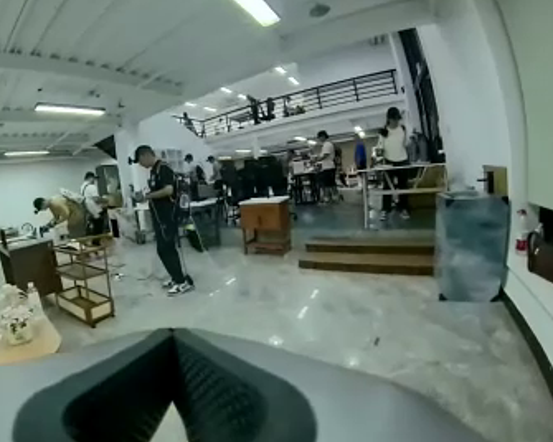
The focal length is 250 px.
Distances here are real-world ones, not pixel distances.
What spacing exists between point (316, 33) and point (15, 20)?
127.86 inches

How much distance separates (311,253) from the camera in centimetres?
313.3

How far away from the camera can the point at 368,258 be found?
2.829m

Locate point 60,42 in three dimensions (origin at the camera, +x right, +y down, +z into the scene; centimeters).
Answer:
(-198.5, -185.0, 147.2)

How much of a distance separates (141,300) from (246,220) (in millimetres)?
1745

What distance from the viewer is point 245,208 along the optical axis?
339.1 cm

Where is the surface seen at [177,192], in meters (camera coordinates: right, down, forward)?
(-0.937, -0.277, 2.261)

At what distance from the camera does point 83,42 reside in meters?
1.650

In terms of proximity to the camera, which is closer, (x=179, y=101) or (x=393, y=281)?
(x=393, y=281)

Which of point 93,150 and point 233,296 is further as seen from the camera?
point 93,150

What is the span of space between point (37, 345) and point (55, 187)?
15.675ft

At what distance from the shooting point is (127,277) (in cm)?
266.5

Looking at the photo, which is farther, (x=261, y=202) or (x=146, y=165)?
(x=261, y=202)

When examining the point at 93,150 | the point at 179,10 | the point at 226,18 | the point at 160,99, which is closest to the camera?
the point at 179,10

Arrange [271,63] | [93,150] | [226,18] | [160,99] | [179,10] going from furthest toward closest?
[93,150] > [160,99] > [271,63] > [226,18] > [179,10]

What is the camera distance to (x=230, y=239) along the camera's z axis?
158.66 inches

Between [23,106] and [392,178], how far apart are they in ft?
18.383

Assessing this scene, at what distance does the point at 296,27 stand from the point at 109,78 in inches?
96.29

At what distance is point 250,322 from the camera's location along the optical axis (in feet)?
6.173

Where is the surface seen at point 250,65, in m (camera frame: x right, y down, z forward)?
(-0.237, -2.155, 3.152)

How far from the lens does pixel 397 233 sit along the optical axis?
121.99 inches

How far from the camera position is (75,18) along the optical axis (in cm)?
129.5

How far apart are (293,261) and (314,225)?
2.876 feet
